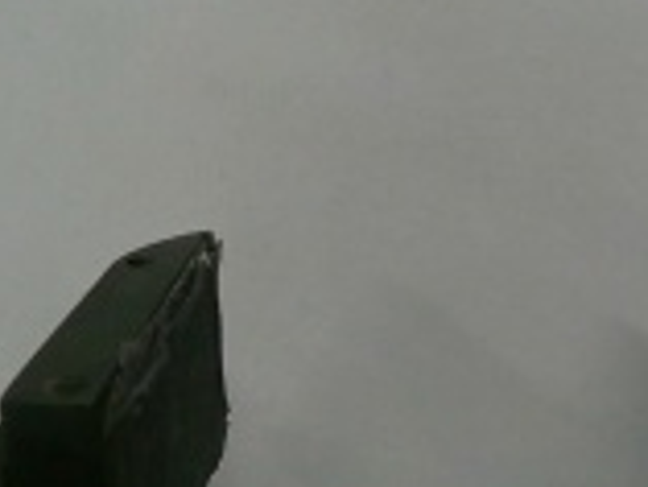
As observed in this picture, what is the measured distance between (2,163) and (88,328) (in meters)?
0.077

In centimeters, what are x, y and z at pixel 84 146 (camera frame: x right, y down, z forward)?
(-3.7, -1.5, 14.4)

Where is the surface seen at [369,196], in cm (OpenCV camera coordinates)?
(0.7, -0.7, 13.3)

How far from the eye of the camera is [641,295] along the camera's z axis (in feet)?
0.394

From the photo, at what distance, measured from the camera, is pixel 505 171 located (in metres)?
0.132

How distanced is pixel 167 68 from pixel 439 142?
0.154 feet

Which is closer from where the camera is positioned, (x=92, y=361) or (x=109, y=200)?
(x=92, y=361)

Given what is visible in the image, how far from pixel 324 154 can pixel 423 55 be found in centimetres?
2.4

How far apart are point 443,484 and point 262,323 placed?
33 millimetres

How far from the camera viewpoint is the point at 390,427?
0.117 m

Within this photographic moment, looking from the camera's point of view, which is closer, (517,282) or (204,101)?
(517,282)

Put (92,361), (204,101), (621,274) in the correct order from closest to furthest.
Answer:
(92,361)
(621,274)
(204,101)

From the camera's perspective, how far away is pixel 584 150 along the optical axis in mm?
131

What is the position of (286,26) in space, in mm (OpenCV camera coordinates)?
(-6, -36, 150)

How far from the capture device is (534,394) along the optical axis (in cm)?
11.6

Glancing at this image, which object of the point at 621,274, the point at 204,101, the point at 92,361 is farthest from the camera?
the point at 204,101

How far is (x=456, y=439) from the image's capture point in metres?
0.115

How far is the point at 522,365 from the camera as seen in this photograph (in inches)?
4.64

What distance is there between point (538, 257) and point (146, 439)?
0.228 feet

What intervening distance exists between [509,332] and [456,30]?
53 mm

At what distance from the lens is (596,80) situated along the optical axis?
0.448 feet

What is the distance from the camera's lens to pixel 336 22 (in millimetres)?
149

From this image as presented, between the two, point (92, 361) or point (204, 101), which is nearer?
point (92, 361)
